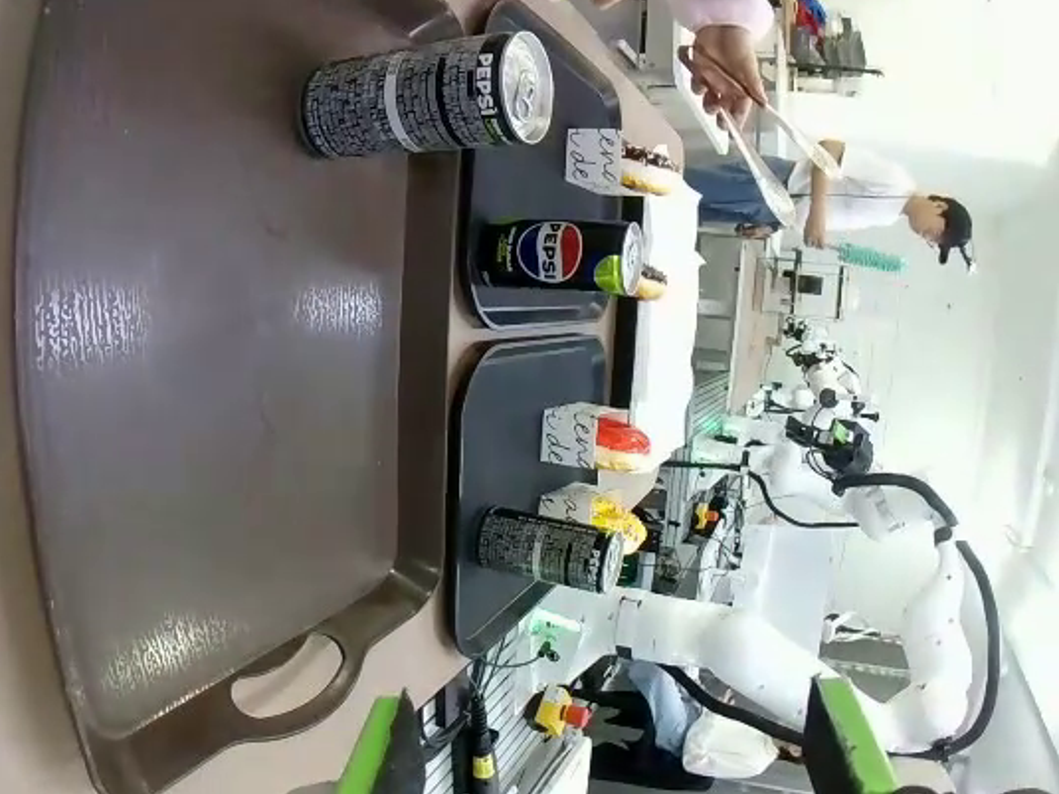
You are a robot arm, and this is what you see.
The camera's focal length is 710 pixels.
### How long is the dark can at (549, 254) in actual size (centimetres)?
11.9 cm.

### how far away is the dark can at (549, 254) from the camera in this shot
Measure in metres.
0.473 m.

